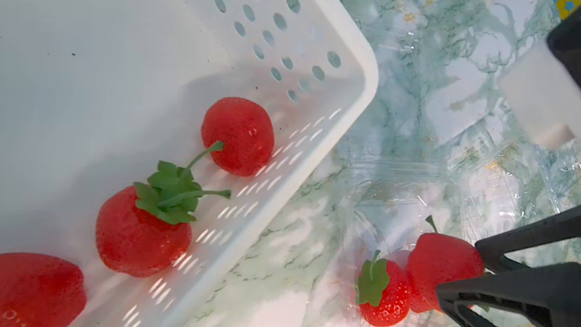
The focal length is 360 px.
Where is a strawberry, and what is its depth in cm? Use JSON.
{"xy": [238, 124], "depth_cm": 19.0}
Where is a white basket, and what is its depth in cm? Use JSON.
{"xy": [18, 56], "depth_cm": 17.1}
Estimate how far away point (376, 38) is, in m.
0.283
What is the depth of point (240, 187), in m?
0.211
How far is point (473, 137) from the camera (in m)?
0.329
